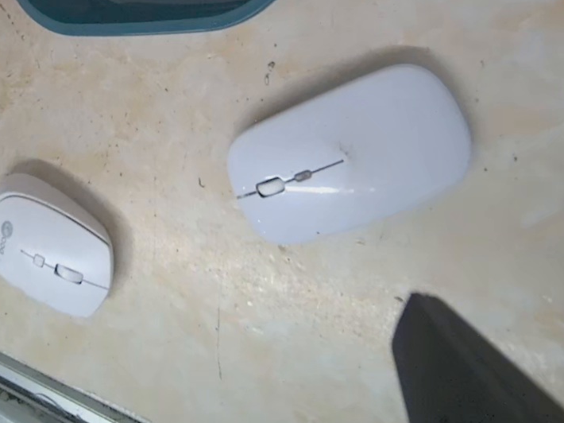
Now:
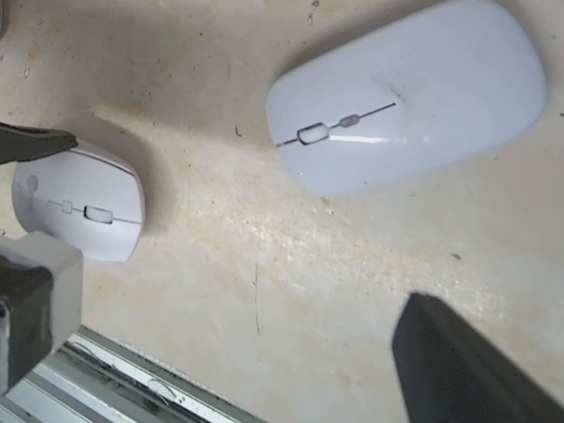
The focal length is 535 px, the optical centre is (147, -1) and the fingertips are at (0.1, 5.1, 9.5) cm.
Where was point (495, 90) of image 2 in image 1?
[429, 147]
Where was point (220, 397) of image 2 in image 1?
out of view
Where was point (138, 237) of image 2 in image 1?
[106, 285]
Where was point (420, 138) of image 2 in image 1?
[366, 190]
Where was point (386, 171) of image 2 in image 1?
[336, 220]
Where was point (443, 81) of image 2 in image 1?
[385, 139]
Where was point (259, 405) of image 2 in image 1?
out of view
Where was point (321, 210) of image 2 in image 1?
[278, 257]
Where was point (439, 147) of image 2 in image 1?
[382, 197]
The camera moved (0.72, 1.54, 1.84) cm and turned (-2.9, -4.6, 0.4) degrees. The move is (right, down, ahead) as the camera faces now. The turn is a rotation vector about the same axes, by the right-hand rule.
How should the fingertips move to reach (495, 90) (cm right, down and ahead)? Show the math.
Match in image 1: (429, 147)
Lens distortion: small, but non-square pixels can throw off triangulation
Depth by eye: about 20.3 cm
Right of the camera: about 13.2 cm
Down from the camera: about 3.2 cm
From the fingertips = (right, down, depth) - fingertips = (13.2, 3.2, 20.3) - (0.1, 5.1, 9.5) = (13.1, -1.9, 10.8) cm
Between the fingers? no
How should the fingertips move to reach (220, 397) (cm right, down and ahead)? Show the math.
Match in image 1: out of view, so can't triangulate
Depth by eye: about 29.1 cm
Right of the camera: about 4.0 cm
Down from the camera: about 20.1 cm
From the fingertips = (right, down, depth) - fingertips = (4.0, 20.1, 29.1) - (0.1, 5.1, 9.5) = (3.9, 15.0, 19.6) cm
Between the fingers? no
